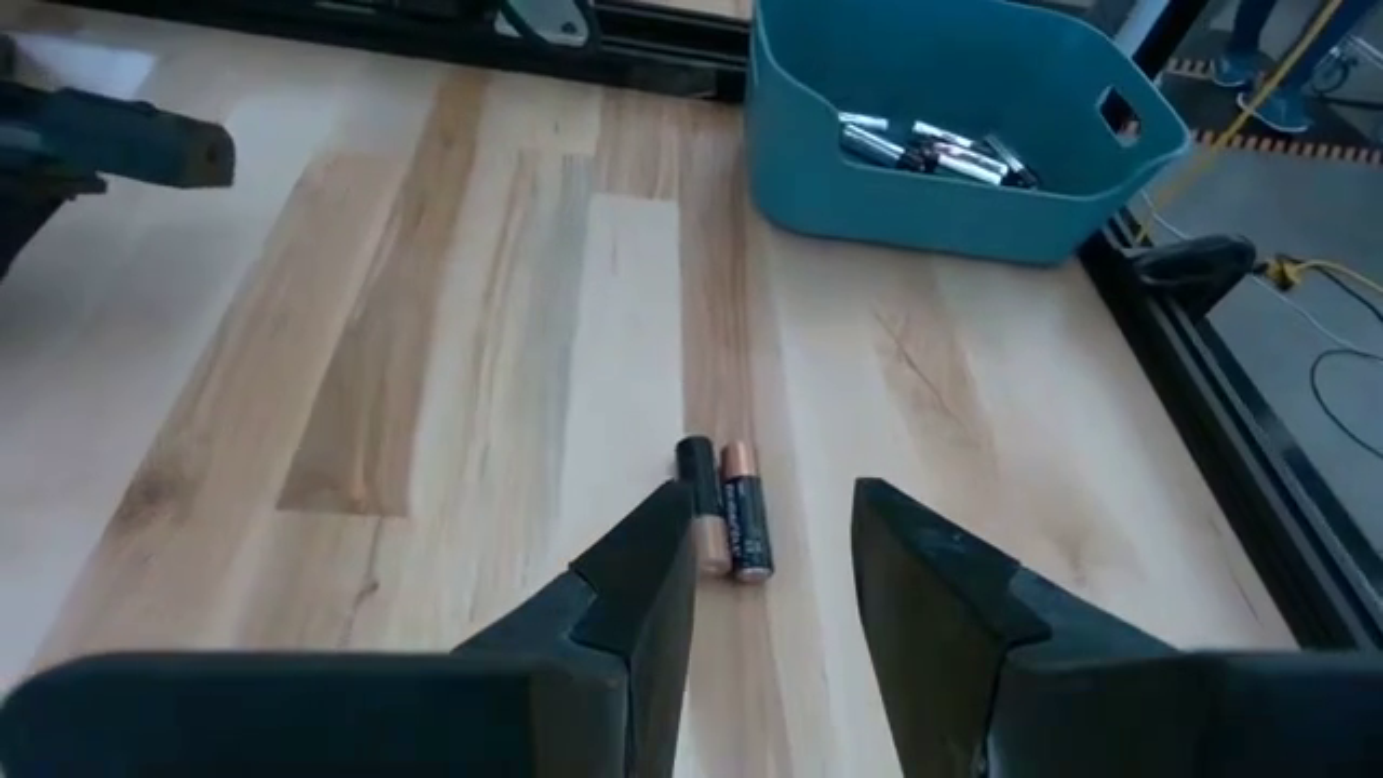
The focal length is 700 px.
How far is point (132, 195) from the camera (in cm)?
29.0
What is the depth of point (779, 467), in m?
0.261
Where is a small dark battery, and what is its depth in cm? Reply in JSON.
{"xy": [742, 487], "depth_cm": 23.8}
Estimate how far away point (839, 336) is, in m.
0.311
